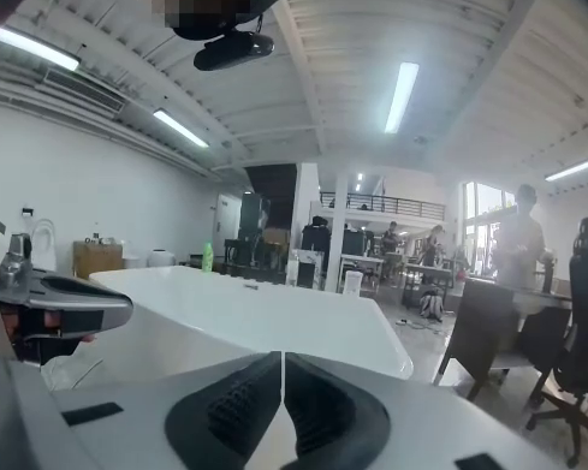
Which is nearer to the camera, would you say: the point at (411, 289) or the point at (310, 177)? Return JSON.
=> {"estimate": "point at (411, 289)"}
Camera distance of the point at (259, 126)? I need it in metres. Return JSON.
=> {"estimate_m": 2.93}
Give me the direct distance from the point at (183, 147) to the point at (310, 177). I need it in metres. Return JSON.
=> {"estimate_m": 3.05}
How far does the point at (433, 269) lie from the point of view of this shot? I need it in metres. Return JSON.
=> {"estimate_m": 2.64}
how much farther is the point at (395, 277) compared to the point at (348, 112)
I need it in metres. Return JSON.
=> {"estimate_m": 1.50}
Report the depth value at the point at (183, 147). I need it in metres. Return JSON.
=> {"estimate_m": 3.43}
